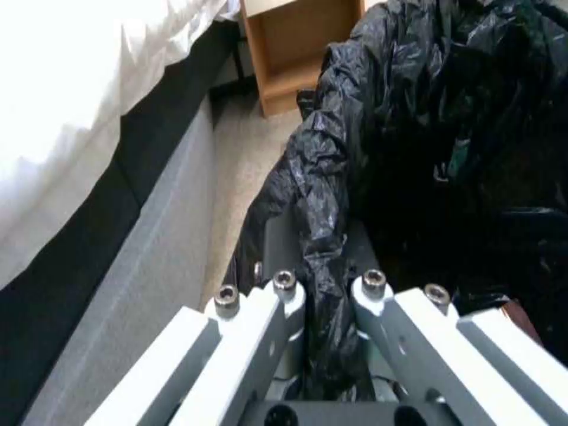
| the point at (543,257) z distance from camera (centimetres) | 20.2 |
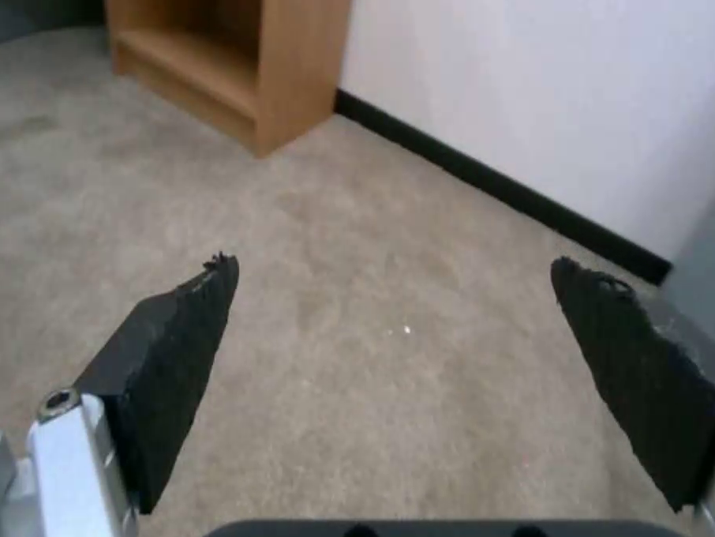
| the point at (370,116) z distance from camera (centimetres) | 97.7 |
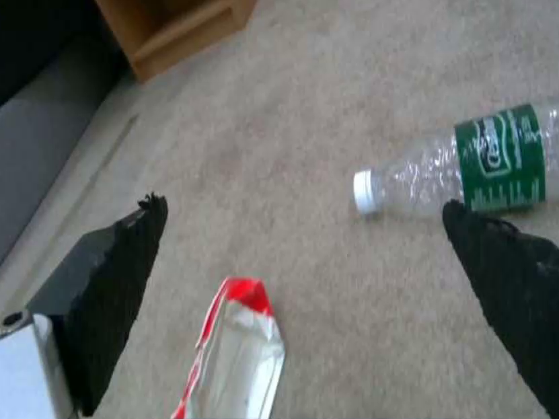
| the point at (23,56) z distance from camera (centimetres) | 82.2 |
